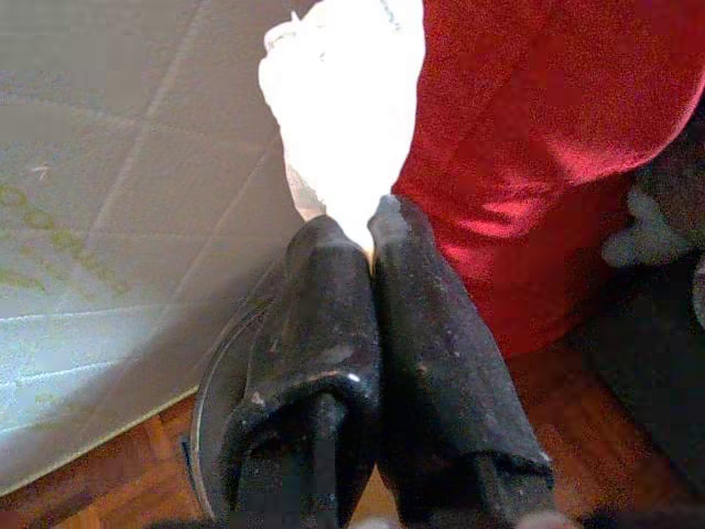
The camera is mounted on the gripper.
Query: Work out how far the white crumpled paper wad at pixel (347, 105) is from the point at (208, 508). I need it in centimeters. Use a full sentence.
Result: The distance separating the white crumpled paper wad at pixel (347, 105) and the point at (208, 508) is roughly 40.9 centimeters.
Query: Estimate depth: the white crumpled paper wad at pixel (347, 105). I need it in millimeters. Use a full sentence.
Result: The distance from the camera to the white crumpled paper wad at pixel (347, 105) is 97 millimeters.
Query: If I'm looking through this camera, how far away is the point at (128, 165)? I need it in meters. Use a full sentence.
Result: From the lens, the point at (128, 165) is about 0.295 meters away.
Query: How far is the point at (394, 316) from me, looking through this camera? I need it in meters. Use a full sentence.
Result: Relative to the camera, the point at (394, 316) sits at a depth of 0.062 meters.
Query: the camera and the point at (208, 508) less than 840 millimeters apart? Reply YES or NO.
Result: YES
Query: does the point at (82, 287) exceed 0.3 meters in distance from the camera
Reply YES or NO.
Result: YES
